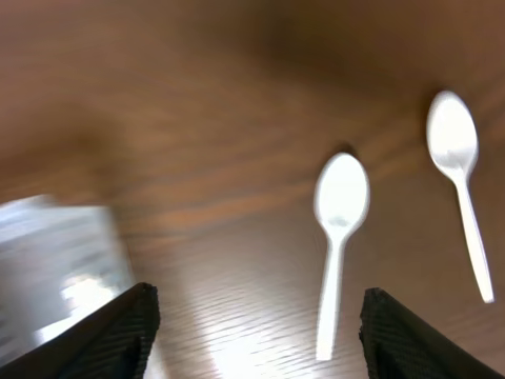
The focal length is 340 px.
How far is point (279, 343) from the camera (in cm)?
28.2
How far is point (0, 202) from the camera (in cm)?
28.6
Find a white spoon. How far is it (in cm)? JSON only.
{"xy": [341, 191], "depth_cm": 27.4}
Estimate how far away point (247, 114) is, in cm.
27.8
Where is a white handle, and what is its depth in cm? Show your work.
Position in the image: (472, 235)
Edges: (459, 181), (489, 302)
Apparent size = √((489 - 459)² + (302 - 181)²) = 125 px
Real size ≈ 10.2 cm
Distance from the camera = focal length · real size / apparent size = 340 · 10.2 / 125 = 27.7 cm
